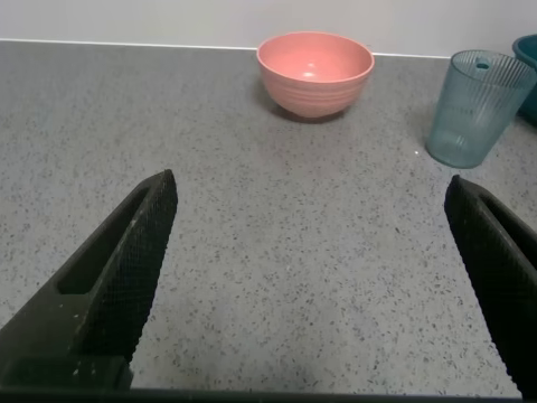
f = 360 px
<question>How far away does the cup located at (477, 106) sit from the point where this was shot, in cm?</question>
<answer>It's about 36.2 cm away.</answer>
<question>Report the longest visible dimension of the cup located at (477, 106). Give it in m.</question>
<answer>Around 0.131 m long.</answer>
